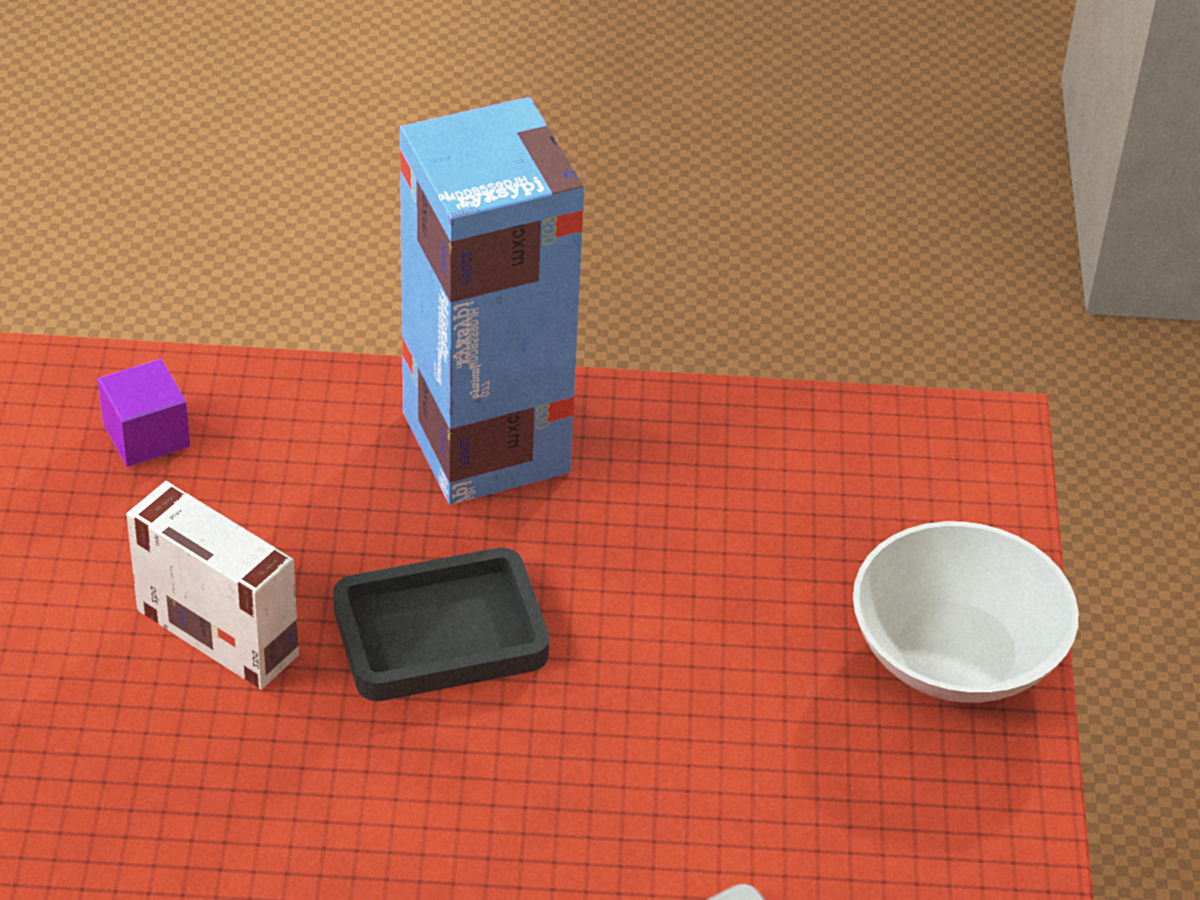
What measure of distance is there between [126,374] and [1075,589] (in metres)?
1.17

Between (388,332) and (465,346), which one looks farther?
(388,332)

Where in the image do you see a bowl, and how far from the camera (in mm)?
[965,611], 1516 mm

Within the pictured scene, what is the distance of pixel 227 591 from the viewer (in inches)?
56.21

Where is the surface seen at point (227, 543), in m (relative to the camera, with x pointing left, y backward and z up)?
(0.183, -1.433, -0.046)

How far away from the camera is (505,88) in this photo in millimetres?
2958

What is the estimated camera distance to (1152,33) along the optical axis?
8.248 ft

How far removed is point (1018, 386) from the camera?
2688 millimetres

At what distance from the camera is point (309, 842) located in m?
1.40

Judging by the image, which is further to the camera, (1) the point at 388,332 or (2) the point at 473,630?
(1) the point at 388,332

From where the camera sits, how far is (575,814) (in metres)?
1.42

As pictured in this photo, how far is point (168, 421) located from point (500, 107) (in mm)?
256

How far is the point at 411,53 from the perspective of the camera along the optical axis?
2991 millimetres

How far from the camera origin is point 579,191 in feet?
4.70

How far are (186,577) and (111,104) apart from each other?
1552 mm

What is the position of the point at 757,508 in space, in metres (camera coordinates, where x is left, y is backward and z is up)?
(-0.085, -1.567, -0.031)

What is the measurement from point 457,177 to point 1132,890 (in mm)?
1107

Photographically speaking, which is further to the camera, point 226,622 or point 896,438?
point 896,438
